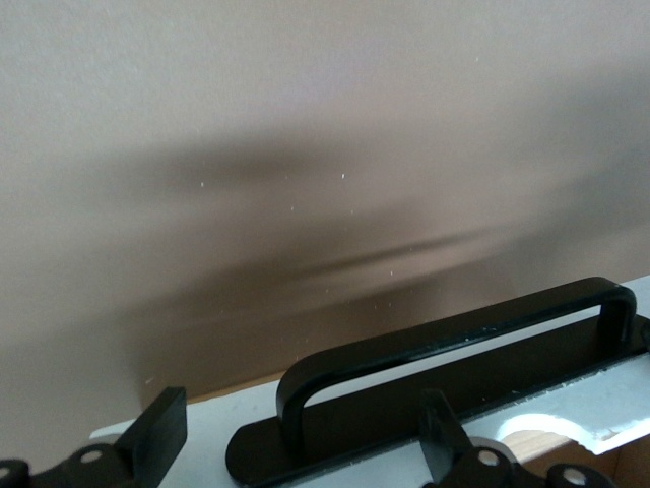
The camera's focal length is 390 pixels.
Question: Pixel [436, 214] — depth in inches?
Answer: 12.4

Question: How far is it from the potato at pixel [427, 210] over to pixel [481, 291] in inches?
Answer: No potato in view.

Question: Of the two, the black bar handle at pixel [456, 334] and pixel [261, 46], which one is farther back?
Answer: pixel [261, 46]

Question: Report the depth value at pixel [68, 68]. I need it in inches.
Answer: 8.0

